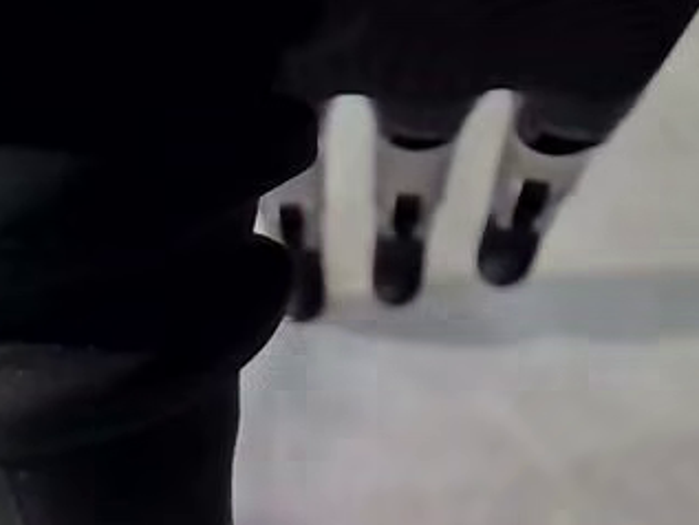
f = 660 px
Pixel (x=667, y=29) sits 8 cm from the camera.
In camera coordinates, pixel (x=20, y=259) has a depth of 5 cm.
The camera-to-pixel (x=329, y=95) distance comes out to 7 cm.
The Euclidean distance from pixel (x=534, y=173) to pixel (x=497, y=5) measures 7 cm.
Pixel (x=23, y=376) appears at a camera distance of 5 cm.
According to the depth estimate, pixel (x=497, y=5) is 7 cm from the camera.
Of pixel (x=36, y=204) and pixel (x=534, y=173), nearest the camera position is pixel (x=36, y=204).
